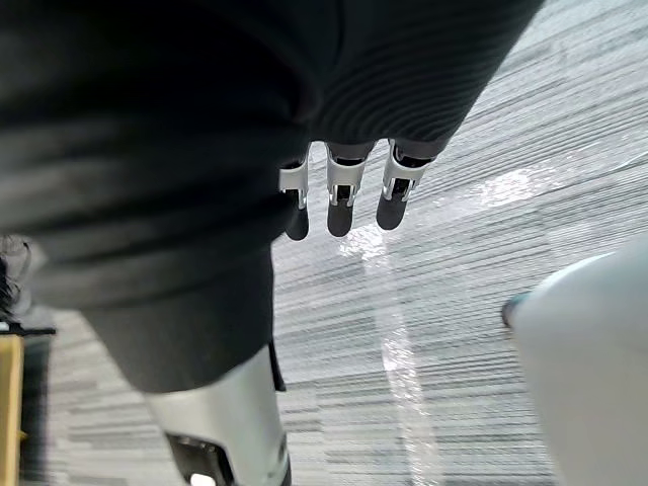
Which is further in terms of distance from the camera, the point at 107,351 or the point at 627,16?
the point at 627,16

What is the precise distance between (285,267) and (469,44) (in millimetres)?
627

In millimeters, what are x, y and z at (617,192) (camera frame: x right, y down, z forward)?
(432, -92, 435)

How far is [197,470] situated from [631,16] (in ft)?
2.473

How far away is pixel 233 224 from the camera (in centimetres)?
5.6

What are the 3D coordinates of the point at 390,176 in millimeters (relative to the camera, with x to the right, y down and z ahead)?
(36, -38, 147)

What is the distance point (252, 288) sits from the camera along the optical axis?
64mm

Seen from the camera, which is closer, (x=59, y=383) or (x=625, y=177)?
(x=625, y=177)

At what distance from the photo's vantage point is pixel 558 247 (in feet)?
1.511

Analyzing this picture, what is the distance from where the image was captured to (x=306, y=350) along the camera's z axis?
2.081ft

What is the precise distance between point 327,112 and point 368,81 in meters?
0.013

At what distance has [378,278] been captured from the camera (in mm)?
579

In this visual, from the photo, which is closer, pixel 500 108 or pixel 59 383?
pixel 500 108

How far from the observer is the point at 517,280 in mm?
478

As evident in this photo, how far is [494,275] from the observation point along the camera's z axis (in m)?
0.494

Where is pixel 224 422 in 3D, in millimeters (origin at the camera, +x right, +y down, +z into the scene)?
(-20, 36, 66)

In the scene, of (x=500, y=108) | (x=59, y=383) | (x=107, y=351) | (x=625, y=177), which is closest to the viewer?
(x=107, y=351)

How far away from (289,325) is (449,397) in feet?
1.073

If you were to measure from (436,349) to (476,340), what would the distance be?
0.064m

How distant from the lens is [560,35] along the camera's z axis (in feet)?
1.589

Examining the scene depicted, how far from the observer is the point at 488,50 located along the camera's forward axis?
6.8 centimetres

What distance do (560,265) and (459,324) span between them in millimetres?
170

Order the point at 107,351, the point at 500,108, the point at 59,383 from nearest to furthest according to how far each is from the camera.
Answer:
the point at 107,351
the point at 500,108
the point at 59,383
